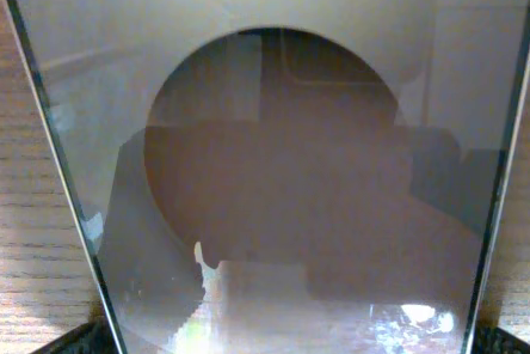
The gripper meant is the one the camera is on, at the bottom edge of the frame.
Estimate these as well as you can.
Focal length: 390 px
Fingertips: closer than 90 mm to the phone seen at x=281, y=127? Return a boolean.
true
